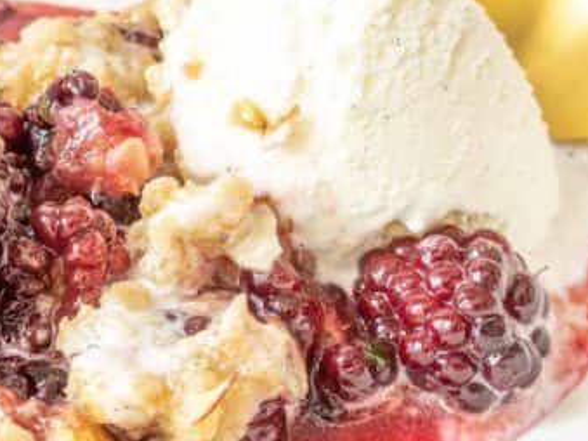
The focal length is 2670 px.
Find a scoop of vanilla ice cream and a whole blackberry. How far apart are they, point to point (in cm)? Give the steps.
Scoop of vanilla ice cream: pixel (361, 96), depth ≈ 34.0 cm
Whole blackberry: pixel (457, 315), depth ≈ 31.8 cm
Offset in the image plane ≈ 2.7 cm
Depth offset = 34.0 - 31.8 = 2.2 cm
Distance = √(offset in the image plane² + depth offset²) = √(2.7² + 2.2²) = 3.5 cm
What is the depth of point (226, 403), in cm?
30.5
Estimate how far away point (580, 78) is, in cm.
36.4
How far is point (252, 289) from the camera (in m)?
0.324
